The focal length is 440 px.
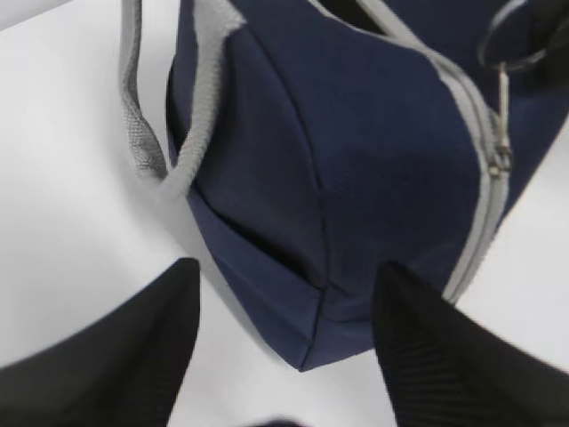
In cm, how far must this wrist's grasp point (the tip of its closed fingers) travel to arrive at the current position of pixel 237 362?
17.7

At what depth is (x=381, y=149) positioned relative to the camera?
12.6 centimetres

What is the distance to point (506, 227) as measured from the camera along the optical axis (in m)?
0.35

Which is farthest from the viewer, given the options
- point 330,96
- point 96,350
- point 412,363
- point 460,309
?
point 460,309

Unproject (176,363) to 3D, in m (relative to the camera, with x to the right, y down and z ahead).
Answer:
(-0.025, 0.038, 0.103)

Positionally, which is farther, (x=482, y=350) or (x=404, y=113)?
(x=404, y=113)

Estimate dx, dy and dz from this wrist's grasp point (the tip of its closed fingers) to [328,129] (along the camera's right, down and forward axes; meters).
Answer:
(0.010, -0.052, 0.004)

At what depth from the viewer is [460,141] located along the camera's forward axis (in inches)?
4.97

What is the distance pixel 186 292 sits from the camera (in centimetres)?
10.7

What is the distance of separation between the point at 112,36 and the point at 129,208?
17.8 cm

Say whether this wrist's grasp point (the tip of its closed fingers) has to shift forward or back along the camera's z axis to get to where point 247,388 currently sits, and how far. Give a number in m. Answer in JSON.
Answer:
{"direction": "forward", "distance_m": 0.152}

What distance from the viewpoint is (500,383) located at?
6.5 centimetres

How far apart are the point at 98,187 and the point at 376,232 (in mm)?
253

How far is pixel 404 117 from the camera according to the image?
4.95 inches

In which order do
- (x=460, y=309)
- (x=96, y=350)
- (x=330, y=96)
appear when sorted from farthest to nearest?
(x=460, y=309)
(x=330, y=96)
(x=96, y=350)

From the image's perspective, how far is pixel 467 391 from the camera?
71mm

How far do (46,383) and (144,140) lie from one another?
172 millimetres

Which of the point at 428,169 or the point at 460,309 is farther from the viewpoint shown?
the point at 460,309

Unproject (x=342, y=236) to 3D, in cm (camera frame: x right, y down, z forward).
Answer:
(1.9, 1.2, 14.1)

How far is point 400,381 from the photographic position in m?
0.10

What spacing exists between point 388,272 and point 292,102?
54 millimetres

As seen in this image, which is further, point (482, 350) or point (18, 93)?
point (18, 93)

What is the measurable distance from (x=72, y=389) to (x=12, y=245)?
288 mm

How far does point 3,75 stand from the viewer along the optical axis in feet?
1.21

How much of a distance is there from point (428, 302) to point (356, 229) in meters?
0.05

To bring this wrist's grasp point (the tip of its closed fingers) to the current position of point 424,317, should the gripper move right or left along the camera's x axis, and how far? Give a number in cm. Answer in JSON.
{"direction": "right", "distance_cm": 2.7}

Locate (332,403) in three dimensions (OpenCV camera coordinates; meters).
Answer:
(0.030, 0.126, 0.272)
